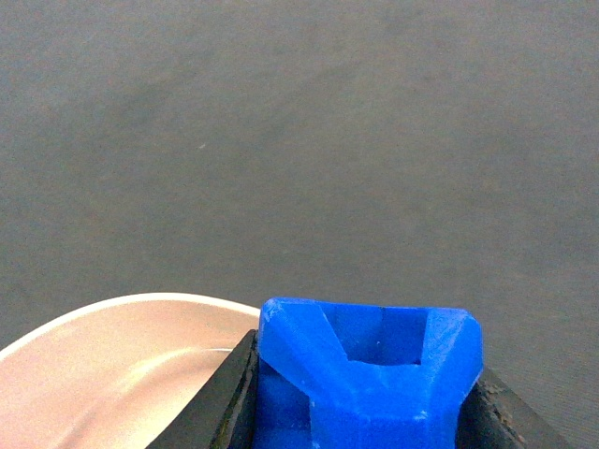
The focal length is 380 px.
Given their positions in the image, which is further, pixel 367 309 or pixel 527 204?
pixel 527 204

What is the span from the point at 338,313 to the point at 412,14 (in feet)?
2.093

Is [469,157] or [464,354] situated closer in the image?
[464,354]

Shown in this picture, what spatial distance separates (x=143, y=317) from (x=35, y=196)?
13.86 inches

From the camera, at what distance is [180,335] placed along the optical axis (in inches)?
6.44

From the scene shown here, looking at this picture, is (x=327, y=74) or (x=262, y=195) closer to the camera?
(x=262, y=195)

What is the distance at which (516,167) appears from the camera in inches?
16.41

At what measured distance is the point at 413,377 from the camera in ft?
0.221

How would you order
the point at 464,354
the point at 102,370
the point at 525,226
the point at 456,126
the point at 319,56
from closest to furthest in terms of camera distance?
the point at 464,354 → the point at 102,370 → the point at 525,226 → the point at 456,126 → the point at 319,56

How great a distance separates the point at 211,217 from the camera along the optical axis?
1.278 ft

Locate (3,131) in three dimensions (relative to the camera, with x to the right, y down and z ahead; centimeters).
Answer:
(-39.2, -13.0, 48.2)

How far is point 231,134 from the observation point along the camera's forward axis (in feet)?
1.501

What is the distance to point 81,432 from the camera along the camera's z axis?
163mm

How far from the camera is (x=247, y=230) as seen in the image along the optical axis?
0.381m

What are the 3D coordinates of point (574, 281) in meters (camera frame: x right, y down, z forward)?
(0.244, 0.045, 0.340)

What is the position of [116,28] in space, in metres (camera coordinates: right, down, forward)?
(-0.305, -0.327, 0.598)

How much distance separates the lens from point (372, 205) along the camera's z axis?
39.4 centimetres

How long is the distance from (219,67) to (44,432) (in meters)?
0.491

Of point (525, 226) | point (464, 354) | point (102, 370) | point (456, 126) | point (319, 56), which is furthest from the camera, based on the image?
point (319, 56)

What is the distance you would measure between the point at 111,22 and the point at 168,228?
44.1 cm

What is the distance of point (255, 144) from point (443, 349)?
1.325ft

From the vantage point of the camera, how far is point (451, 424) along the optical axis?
7.4cm

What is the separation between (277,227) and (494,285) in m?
0.212
